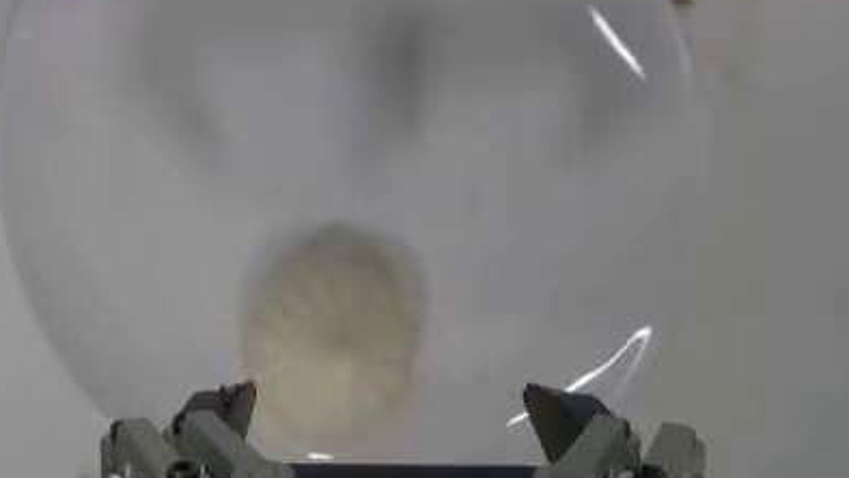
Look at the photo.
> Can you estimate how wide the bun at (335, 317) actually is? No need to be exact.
3 in.
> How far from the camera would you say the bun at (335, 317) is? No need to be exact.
13 in.
